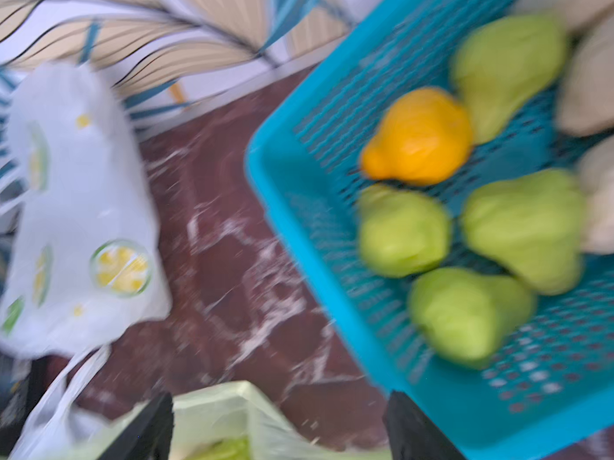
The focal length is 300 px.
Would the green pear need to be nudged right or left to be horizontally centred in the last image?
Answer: Left
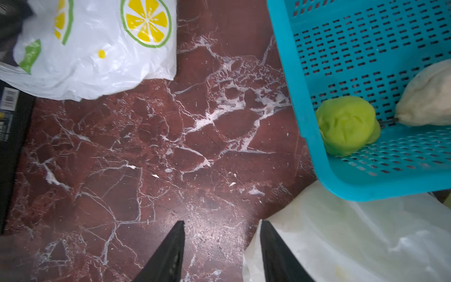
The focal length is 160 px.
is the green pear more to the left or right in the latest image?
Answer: Right
